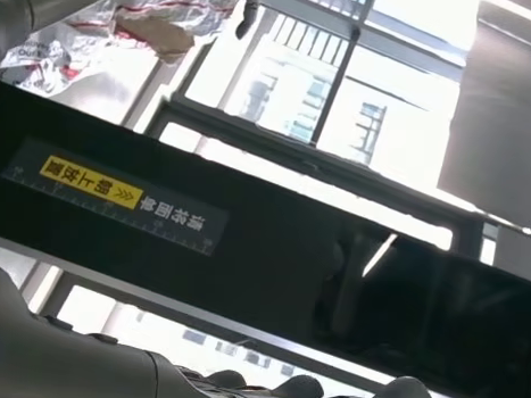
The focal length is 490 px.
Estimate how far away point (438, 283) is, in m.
0.476
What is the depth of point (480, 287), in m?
0.485
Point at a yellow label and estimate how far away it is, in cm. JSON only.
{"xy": [59, 168], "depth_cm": 42.9}
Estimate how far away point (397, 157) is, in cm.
325.5
